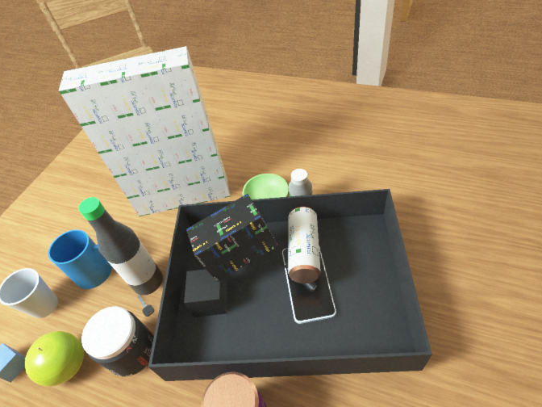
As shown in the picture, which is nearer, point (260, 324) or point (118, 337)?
point (118, 337)

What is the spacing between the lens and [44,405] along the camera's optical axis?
62.1 centimetres

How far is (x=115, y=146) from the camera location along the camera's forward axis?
694mm

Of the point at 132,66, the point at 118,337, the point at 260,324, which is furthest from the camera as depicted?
the point at 260,324

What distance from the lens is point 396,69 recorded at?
8.510 ft

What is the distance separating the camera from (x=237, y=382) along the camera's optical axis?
1.646ft

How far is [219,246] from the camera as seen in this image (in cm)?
60.5

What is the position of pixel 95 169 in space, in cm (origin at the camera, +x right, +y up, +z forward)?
(-43.1, 8.4, 95.9)

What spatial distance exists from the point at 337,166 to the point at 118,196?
503 millimetres

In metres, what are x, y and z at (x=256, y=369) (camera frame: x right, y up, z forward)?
(-0.021, -0.245, 0.575)

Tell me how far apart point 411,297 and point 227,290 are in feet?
1.03

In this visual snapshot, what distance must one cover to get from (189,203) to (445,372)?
1.872 ft

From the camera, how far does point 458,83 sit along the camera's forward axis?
242.1 cm

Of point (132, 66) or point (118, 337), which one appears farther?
point (132, 66)

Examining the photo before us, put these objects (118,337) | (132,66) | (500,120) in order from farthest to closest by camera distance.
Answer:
(500,120) → (132,66) → (118,337)

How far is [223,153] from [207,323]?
0.42 m

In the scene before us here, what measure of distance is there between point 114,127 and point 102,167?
0.34 m

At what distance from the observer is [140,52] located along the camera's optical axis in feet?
7.23

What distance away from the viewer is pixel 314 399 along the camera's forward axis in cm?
57.8

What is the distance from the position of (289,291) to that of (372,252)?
172mm

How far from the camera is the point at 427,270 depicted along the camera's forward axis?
2.250ft

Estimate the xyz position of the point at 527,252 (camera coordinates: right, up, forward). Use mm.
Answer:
(455, -87, 684)

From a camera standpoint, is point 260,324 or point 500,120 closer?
point 260,324
